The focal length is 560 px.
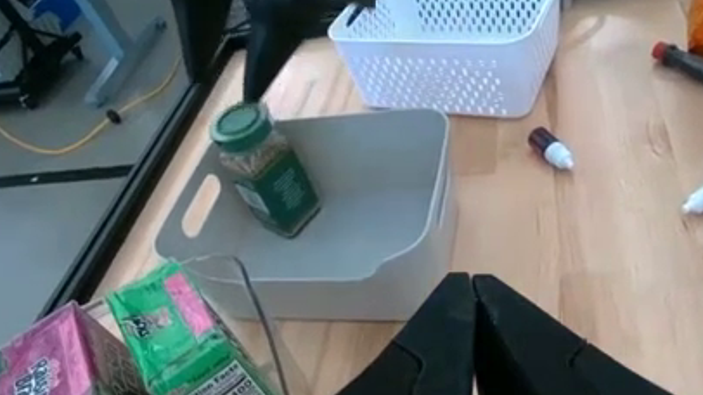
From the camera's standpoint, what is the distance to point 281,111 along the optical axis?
2.023 feet

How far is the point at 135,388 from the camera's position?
0.31 meters

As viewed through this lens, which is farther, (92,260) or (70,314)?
(92,260)

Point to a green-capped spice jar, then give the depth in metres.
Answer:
[262,172], 0.427 metres

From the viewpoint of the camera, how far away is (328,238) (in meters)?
0.46

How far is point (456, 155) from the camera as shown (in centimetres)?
48.5

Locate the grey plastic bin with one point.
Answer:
(381, 243)

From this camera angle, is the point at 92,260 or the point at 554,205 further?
the point at 92,260

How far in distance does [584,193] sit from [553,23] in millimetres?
179

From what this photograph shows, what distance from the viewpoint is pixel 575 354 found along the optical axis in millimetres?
68

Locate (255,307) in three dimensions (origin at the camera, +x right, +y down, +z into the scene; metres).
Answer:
(-0.065, 0.076, 0.397)

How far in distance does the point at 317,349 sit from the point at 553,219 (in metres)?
0.20

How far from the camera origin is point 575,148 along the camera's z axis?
44.6cm

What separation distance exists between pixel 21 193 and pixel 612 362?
2.65 m

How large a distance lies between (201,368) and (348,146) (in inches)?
9.07

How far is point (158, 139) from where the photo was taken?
623 millimetres

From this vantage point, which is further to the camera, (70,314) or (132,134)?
(132,134)

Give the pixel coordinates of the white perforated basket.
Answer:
(459,30)

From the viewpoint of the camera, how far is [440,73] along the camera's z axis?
19.15 inches

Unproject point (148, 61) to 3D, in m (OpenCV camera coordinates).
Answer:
(-0.977, -0.661, 2.871)
